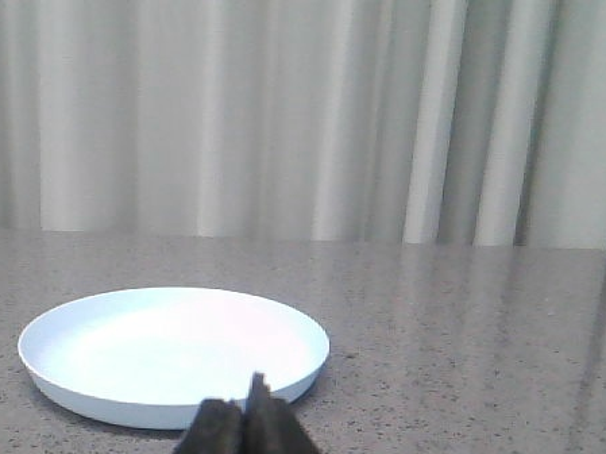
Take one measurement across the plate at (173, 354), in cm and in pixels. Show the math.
Physical span ≈ 17.1 cm
Opposite edges: (20, 358), (327, 358)
Apparent span = 327 - 20 = 307 px
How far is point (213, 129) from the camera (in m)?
0.717
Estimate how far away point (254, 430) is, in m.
0.111
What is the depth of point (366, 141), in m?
0.739
